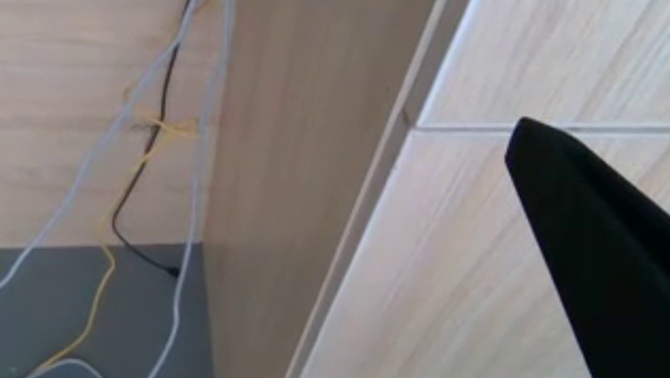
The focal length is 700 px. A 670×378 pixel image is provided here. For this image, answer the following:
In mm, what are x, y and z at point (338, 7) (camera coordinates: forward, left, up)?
(507, -2, 126)

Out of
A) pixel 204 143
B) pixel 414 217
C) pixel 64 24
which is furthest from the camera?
pixel 204 143

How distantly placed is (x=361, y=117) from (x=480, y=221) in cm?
9.9

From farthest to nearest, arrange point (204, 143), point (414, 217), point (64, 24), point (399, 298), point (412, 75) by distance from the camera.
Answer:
point (204, 143) > point (64, 24) > point (399, 298) > point (414, 217) > point (412, 75)

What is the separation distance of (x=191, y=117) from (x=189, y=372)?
0.42 m

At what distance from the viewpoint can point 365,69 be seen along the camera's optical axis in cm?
44.3

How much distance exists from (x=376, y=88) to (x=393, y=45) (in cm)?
3.0

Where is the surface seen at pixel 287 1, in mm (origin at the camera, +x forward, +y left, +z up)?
(650, 43, 170)

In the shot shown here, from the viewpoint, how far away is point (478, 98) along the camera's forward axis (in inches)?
14.63

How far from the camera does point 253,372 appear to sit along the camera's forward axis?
81.6 centimetres

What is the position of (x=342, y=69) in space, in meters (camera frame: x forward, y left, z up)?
(0.494, -0.005, 0.081)

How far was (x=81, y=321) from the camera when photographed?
3.851ft

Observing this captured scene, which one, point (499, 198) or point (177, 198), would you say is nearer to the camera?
point (499, 198)

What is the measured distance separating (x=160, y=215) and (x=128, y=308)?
17.0cm

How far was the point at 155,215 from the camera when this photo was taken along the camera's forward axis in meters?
1.22

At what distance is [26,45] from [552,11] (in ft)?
2.51

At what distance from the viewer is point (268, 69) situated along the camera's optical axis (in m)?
0.73

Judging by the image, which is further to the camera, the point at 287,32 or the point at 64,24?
the point at 64,24

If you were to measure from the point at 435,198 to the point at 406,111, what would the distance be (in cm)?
7.6

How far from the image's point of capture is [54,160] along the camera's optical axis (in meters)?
1.08

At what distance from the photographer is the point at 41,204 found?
3.777 feet

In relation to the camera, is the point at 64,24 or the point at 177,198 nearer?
the point at 64,24

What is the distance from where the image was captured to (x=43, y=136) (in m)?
1.03
